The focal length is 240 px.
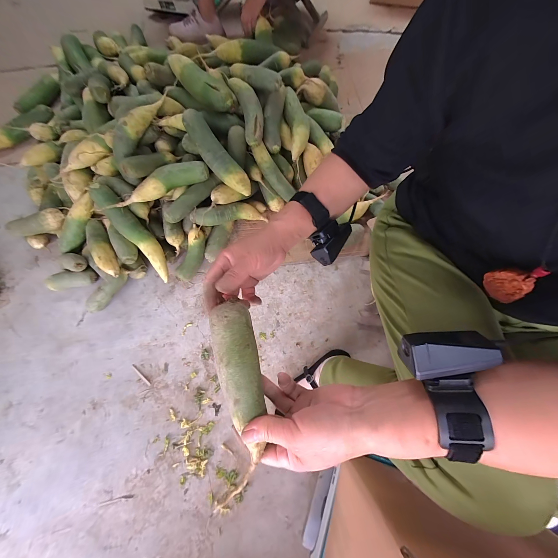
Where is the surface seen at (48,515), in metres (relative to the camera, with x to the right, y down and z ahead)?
(-0.534, 0.549, 0.557)

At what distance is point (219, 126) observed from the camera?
693mm

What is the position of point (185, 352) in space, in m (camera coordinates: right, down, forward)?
(-0.261, 0.205, 0.669)

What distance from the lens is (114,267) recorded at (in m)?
0.642

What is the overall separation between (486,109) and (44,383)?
3.264ft

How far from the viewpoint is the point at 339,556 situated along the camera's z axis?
0.324 m

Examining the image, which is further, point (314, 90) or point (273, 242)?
point (314, 90)

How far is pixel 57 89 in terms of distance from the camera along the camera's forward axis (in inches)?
40.11

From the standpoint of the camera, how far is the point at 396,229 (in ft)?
1.243

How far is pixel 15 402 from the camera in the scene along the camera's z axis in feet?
2.080

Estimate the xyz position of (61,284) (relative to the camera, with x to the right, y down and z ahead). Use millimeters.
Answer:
(-640, 17, 706)

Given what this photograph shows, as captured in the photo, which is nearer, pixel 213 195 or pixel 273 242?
pixel 273 242

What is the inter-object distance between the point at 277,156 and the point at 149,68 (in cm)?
42.8

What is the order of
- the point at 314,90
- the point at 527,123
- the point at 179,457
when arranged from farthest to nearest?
the point at 314,90 > the point at 179,457 > the point at 527,123

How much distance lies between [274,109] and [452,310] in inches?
27.74

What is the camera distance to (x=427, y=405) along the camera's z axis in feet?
0.655

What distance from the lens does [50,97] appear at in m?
1.034

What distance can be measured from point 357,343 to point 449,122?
0.567 metres

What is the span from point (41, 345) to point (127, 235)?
1.335ft

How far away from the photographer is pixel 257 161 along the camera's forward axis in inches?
27.50

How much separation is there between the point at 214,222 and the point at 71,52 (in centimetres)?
97.8

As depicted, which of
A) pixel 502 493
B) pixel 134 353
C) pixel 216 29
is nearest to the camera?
pixel 502 493

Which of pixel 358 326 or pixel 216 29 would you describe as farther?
pixel 216 29
